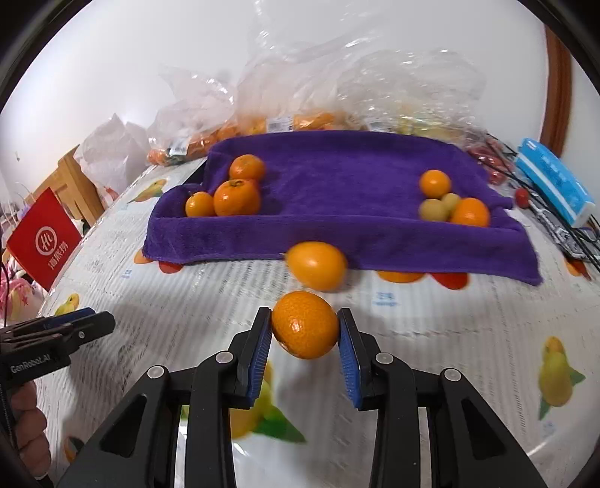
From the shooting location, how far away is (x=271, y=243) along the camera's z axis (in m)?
0.17

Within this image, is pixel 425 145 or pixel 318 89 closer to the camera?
pixel 425 145

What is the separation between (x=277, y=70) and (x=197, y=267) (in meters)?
0.28

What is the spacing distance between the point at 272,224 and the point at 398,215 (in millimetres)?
119

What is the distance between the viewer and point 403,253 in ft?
0.51

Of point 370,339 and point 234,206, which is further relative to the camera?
point 234,206

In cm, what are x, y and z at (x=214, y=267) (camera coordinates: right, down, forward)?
(-7.6, 1.0, 18.5)

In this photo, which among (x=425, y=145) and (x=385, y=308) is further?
(x=425, y=145)

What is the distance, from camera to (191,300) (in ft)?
0.54

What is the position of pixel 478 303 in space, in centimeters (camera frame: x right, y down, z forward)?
(13.1, 3.6, 13.6)

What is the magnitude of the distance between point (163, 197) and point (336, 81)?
11.55 inches

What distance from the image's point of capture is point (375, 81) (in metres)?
0.24

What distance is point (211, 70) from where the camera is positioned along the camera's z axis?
0.37m

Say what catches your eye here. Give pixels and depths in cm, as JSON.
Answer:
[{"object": "fruit-print plastic-covered counter", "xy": [431, 338], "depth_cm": 12.6}, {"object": "purple towel-lined tray", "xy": [338, 229], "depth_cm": 15.5}, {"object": "small round orange mandarin", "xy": [305, 325], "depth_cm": 9.8}]

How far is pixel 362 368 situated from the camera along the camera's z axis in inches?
2.75

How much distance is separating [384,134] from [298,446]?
1.139ft

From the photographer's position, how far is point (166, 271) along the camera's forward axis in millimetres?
187

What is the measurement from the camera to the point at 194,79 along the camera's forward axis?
0.24 meters
